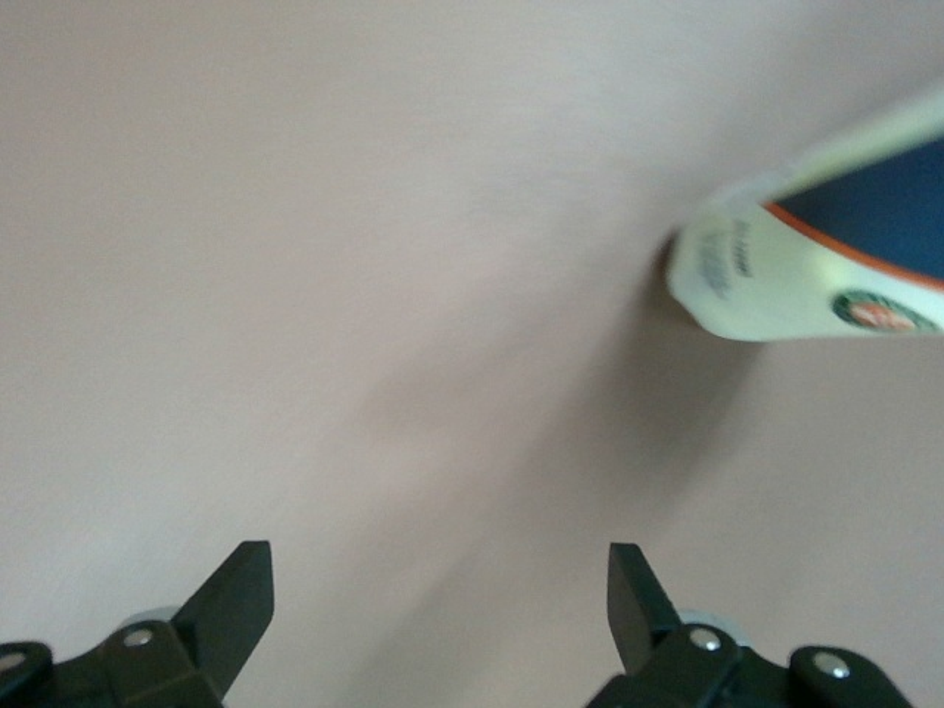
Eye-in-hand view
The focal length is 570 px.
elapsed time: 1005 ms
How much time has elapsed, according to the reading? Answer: 1005 ms
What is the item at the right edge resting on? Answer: A plain pale surface
Quick one: gripper-relative move to the can at [803, 251], all three components? I need it in inches. Answer: right 4.9, up 3.8, forward 1.8
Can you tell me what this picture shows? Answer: A close, slightly blurry view of a pale surface with two black gripper fingers at the bottom and a whitish package with a dark blue area and an orange-red stripe coming in from the right.
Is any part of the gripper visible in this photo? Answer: Yes, two black gripper fingers show at the bottom edge.
